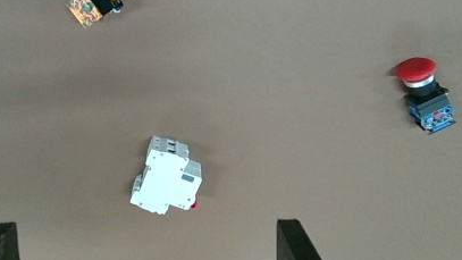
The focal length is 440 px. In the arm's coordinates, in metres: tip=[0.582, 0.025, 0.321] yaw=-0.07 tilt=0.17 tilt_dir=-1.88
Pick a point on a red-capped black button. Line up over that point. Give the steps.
Red-capped black button: at (425, 94)
Going straight down, the gripper lands at: (174, 41)
Error right in the picture ~ 0.263 m
Error up in the picture ~ -0.054 m
Picture right, in the arm's axes = (cos(yaw), sin(yaw)) = (cos(-0.07), sin(-0.07)) = (0.998, -0.070)
Picture up, in the arm's axes = (-sin(yaw), cos(yaw)) = (0.070, 0.998)
Move = error right * picture right + error up * picture up = 0.263 * (0.998, -0.070) + (-0.054) * (0.070, 0.998) = (0.259, -0.072) m
Target = tip + move = (0.582, 0.025) + (0.259, -0.072) = (0.841, -0.047) m
Length of the move = sqrt(0.259**2 + (-0.072)**2) = 0.269 m
Already lined up (within 0.02 m)? 0.269 >= 0.02, so no
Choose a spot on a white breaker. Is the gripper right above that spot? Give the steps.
White breaker: at (167, 177)
Going straight down, the gripper lands at: (174, 41)
Error right in the picture ~ -0.010 m
Error up in the picture ~ -0.147 m
Picture right, in the arm's axes = (cos(yaw), sin(yaw)) = (cos(-0.07), sin(-0.07)) = (0.998, -0.070)
Picture up, in the arm's axes = (-sin(yaw), cos(yaw)) = (0.070, 0.998)
Move = error right * picture right + error up * picture up = -0.010 * (0.998, -0.070) + (-0.147) * (0.070, 0.998) = (-0.020, -0.146) m
Target = tip + move = (0.582, 0.025) + (-0.020, -0.146) = (0.562, -0.121) m
Length of the move = sqrt((-0.020)**2 + (-0.146)**2) = 0.147 m
Lined up (within 0.02 m)? 0.147 >= 0.02, so no
